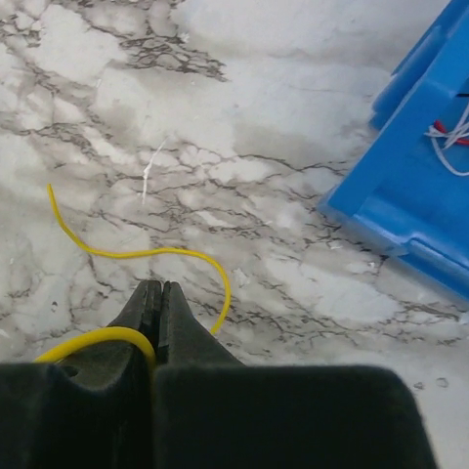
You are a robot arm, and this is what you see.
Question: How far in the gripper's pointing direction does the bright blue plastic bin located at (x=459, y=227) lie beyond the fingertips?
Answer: 2.6 inches

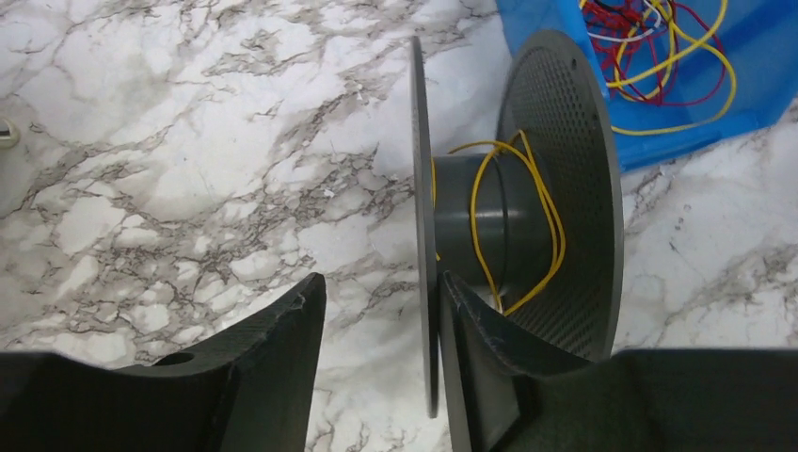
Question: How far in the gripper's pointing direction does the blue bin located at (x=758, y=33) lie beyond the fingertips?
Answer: 7.5 inches

